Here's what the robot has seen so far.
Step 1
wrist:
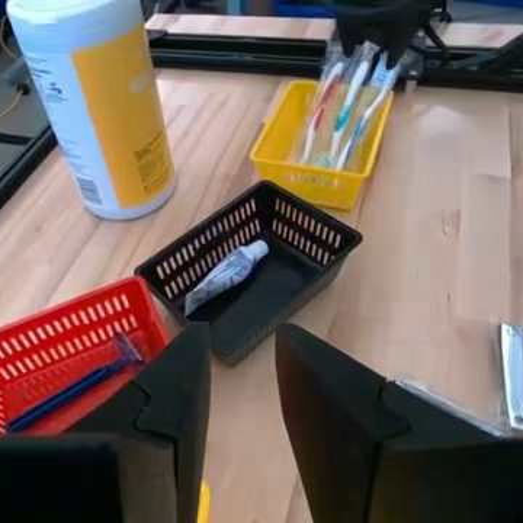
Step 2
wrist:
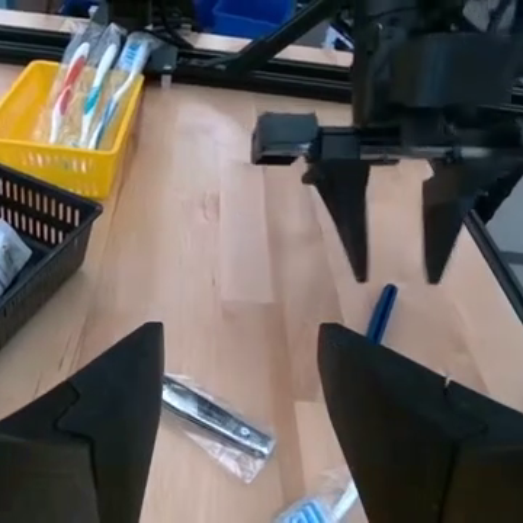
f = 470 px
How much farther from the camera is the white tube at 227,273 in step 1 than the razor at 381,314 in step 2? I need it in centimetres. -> 5.5 cm
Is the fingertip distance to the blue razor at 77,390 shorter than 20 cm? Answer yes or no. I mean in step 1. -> no
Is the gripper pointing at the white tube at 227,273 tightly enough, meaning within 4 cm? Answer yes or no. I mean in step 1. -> no
